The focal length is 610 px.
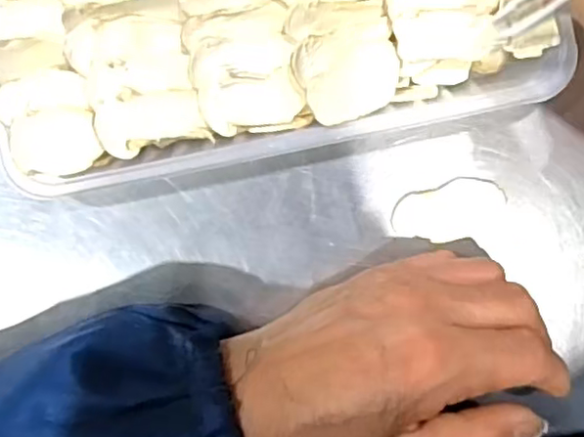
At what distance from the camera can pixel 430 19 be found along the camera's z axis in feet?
0.761

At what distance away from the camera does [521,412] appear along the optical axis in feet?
0.796

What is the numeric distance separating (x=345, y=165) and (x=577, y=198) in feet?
0.346

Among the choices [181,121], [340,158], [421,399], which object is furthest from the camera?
[340,158]

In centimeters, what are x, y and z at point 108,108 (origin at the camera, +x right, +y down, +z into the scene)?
(-7.1, -4.3, 23.8)

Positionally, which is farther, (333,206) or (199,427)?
(333,206)

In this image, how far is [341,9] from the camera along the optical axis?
233 millimetres

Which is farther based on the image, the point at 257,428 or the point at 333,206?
the point at 333,206

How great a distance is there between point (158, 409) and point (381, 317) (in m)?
0.084

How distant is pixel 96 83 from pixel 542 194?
0.195 m

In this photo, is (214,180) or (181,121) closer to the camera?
(181,121)

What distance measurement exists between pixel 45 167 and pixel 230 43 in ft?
0.292

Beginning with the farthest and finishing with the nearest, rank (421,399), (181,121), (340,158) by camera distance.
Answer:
1. (340,158)
2. (181,121)
3. (421,399)

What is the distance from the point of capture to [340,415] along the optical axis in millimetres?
226

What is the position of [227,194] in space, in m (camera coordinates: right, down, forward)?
(-0.028, -0.012, 0.276)

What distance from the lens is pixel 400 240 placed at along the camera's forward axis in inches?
10.88

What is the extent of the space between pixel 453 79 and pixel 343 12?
0.058 m

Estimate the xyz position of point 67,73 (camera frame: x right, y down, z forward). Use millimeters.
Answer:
(-87, -57, 238)

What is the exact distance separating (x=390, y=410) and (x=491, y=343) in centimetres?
4.3

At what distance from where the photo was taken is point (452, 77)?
10.05 inches

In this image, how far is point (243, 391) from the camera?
9.42 inches

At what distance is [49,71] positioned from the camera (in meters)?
0.238

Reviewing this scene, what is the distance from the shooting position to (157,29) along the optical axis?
238mm
